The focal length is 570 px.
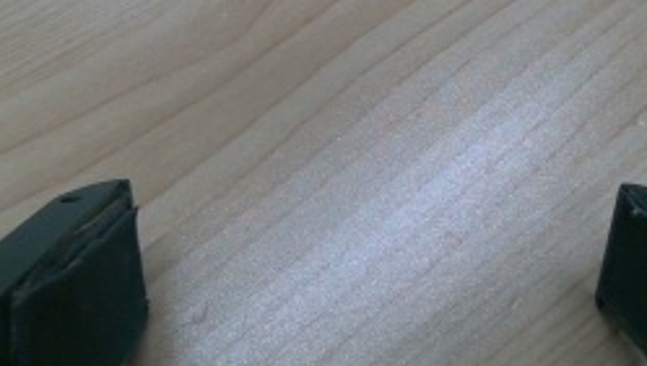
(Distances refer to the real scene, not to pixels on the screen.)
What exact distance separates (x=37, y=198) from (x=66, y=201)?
0.033 meters

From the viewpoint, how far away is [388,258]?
105mm

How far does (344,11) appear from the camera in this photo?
134 mm

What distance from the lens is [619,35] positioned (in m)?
0.131

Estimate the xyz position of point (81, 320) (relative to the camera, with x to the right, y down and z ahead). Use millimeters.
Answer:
(-32, 18, 73)

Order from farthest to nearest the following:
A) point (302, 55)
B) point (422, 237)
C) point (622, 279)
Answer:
point (302, 55)
point (422, 237)
point (622, 279)

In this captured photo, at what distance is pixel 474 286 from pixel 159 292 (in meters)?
0.058

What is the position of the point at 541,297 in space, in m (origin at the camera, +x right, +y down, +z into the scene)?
(0.040, 0.021, 0.101)

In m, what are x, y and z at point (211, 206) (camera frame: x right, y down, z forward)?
(-0.022, 0.005, 0.110)

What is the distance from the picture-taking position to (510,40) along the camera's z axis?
0.130m

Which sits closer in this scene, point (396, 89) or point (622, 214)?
point (622, 214)

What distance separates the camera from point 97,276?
0.077 meters

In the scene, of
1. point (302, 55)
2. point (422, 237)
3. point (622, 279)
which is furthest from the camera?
point (302, 55)

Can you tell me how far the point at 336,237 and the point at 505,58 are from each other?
0.190ft

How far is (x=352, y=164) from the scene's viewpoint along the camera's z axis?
0.115 m

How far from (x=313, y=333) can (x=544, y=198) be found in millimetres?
53

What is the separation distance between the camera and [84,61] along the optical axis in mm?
127

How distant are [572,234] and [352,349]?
0.048 metres

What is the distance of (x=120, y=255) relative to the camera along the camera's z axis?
83 millimetres

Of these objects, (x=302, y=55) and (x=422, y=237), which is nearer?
(x=422, y=237)

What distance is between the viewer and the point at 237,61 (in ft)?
0.418
